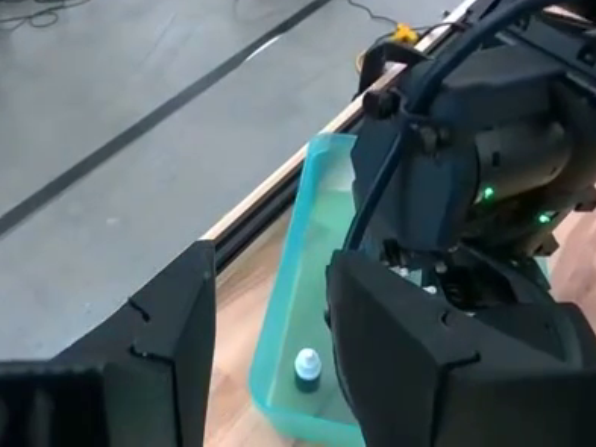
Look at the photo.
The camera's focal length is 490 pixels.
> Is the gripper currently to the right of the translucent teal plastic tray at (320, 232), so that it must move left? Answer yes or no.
no
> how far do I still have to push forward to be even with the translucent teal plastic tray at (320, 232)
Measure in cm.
32.0
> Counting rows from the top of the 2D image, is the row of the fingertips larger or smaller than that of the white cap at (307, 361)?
smaller
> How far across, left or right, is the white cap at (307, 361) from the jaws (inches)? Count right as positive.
1.6
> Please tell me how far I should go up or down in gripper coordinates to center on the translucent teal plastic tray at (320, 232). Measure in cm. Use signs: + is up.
-14.9
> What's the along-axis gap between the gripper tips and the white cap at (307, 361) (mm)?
178
